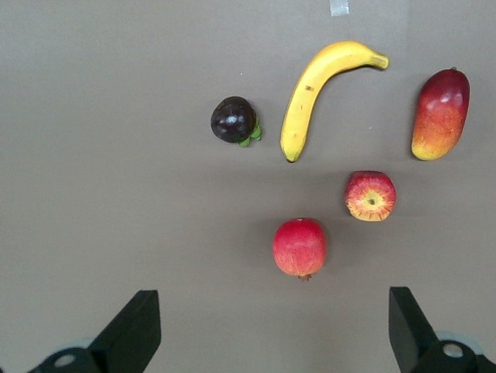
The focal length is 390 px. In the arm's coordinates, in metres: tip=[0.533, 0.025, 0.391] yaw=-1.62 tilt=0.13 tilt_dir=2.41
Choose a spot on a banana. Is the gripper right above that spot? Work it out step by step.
Banana: at (315, 89)
Going straight down, the gripper lands at: (316, 141)
Gap right in the image: about 0.000 m
Gap up in the image: about 0.073 m
Image right, in the arm's axes = (cos(yaw), sin(yaw)) = (cos(-1.62), sin(-1.62)) = (-0.049, -0.999)
Image up, in the arm's axes = (-sin(yaw), cos(yaw)) = (0.999, -0.049)
Move = gap right * image right + gap up * image up = 0.000 * (-0.049, -0.999) + 0.073 * (0.999, -0.049) = (0.073, -0.004) m
Goal = tip + move = (0.533, 0.025) + (0.073, -0.004) = (0.606, 0.021) m
Length of the move = sqrt(0.073^2 + (-0.004)^2) = 0.073 m
Lined up (within 0.02 m)? 0.073 >= 0.02, so no
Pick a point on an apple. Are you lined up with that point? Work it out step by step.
Apple: at (369, 196)
Going straight down, the gripper lands at: (316, 141)
Gap right in the image: about 0.070 m
Gap up in the image: about -0.062 m
Image right, in the arm's axes = (cos(yaw), sin(yaw)) = (cos(-1.62), sin(-1.62)) = (-0.049, -0.999)
Image up, in the arm's axes = (-sin(yaw), cos(yaw)) = (0.999, -0.049)
Move = gap right * image right + gap up * image up = 0.070 * (-0.049, -0.999) + (-0.062) * (0.999, -0.049) = (-0.065, -0.067) m
Goal = tip + move = (0.533, 0.025) + (-0.065, -0.067) = (0.468, -0.042) m
Length of the move = sqrt((-0.065)^2 + (-0.067)^2) = 0.093 m
Lined up (within 0.02 m)? 0.093 >= 0.02, so no
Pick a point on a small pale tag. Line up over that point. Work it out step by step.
Small pale tag: at (339, 3)
Going straight down, the gripper lands at: (316, 141)
Gap right in the image: about 0.032 m
Gap up in the image: about 0.186 m
Image right, in the arm's axes = (cos(yaw), sin(yaw)) = (cos(-1.62), sin(-1.62)) = (-0.049, -0.999)
Image up, in the arm's axes = (-sin(yaw), cos(yaw)) = (0.999, -0.049)
Move = gap right * image right + gap up * image up = 0.032 * (-0.049, -0.999) + 0.186 * (0.999, -0.049) = (0.184, -0.041) m
Goal = tip + move = (0.533, 0.025) + (0.184, -0.041) = (0.717, -0.016) m
Length of the move = sqrt(0.184^2 + (-0.041)^2) = 0.189 m
Lined up before moving (within 0.02 m)? 0.189 >= 0.02, so no
